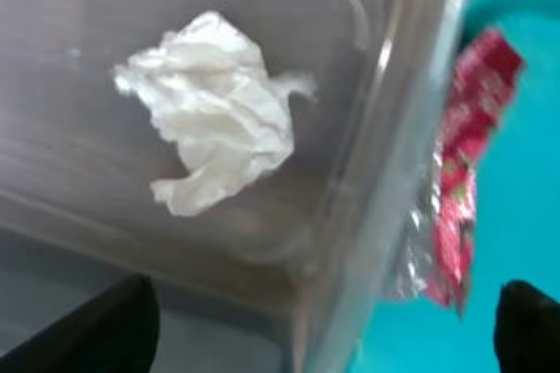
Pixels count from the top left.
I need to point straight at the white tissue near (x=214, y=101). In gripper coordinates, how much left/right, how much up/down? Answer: 5.3cm to the left / 2.3cm down.
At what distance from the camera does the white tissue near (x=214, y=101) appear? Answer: 23.6cm.
